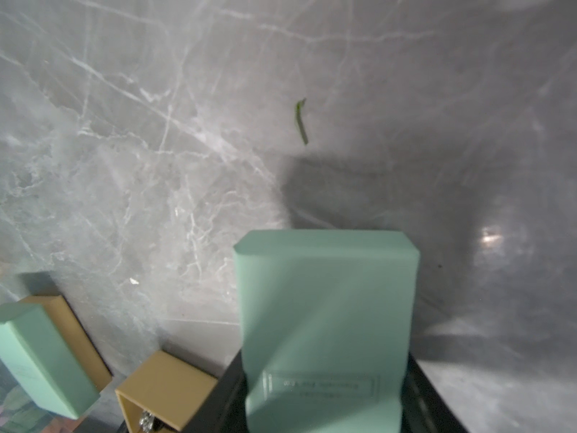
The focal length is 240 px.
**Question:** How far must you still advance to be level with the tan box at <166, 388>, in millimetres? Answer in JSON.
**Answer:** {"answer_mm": 17}

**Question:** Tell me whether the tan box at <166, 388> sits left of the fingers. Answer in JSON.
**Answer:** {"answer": true}

